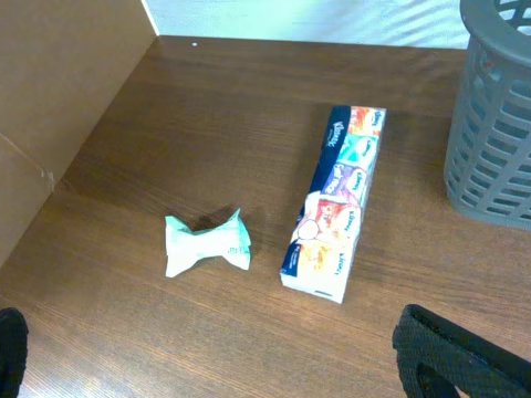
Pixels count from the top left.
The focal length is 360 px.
The picture puts the basket at a depth of 0.307 metres.
The true width of the colourful long box is 0.067 metres.
Going straight from the colourful long box at (315, 269) to the basket at (510, 160) covers 0.207 metres.
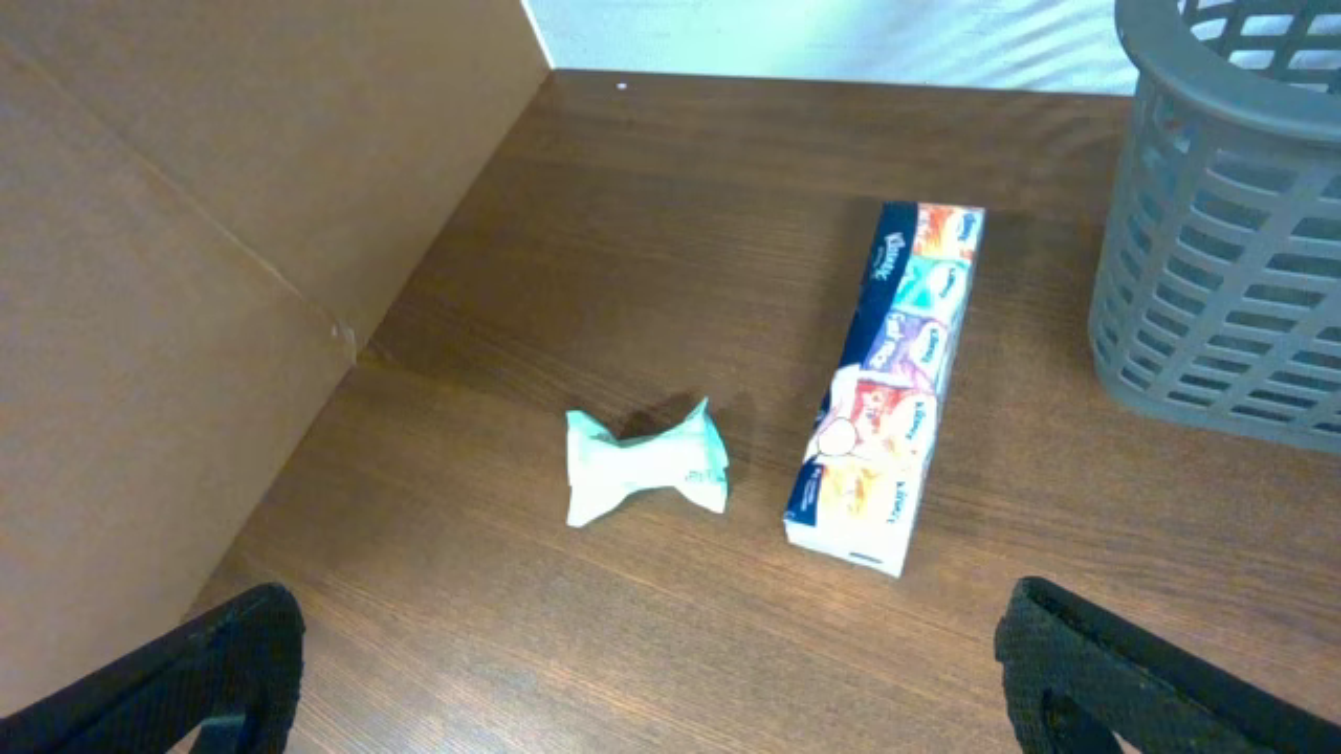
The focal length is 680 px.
The picture puts the basket at a depth of 0.301 metres.
Going straight from the colourful long box at (849, 516) to the basket at (1218, 283) covers 0.213 metres.
